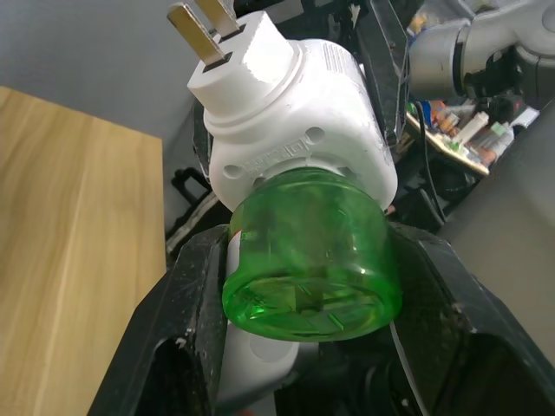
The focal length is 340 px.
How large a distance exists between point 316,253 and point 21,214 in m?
0.383

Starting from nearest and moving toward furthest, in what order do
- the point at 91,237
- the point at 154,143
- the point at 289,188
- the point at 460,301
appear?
the point at 460,301
the point at 289,188
the point at 91,237
the point at 154,143

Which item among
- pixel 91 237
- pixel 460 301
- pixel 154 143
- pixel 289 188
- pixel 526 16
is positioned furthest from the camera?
pixel 154 143

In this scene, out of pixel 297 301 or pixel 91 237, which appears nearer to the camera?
pixel 297 301

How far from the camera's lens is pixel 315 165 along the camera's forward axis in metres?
0.092

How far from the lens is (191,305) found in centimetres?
6.2

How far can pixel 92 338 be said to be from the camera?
298 mm

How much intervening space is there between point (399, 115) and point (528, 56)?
0.222 meters

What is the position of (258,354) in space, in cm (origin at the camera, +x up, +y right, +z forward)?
(-17.6, -1.8, 40.2)

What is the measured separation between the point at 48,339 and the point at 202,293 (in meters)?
0.291

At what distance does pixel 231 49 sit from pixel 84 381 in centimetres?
29.7

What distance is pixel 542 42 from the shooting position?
23.4 cm

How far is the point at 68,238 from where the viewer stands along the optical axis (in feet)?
1.162

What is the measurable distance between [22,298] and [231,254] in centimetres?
30.3

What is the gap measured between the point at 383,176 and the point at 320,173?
0.025 meters

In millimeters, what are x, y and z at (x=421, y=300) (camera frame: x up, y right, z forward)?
(-19, 30, 69)

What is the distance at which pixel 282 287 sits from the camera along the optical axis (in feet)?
0.238

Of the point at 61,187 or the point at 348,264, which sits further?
the point at 61,187

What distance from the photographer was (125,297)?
0.341 meters

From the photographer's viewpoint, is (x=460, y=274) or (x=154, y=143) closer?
(x=460, y=274)

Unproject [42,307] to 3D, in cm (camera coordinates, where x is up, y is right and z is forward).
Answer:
(-8.9, -20.0, 29.5)

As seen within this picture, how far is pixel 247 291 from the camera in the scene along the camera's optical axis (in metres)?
0.074

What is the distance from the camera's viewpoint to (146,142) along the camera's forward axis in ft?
1.815
